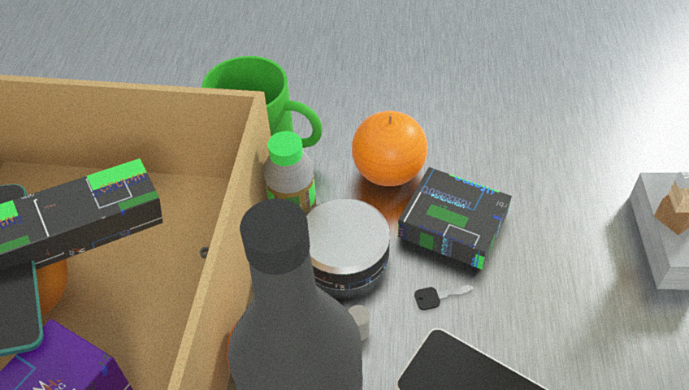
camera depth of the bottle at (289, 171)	62.1 cm.
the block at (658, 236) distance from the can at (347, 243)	27.7 cm.
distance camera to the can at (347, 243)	62.9 cm.
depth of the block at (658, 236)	62.8 cm.
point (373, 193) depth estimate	71.0 cm.
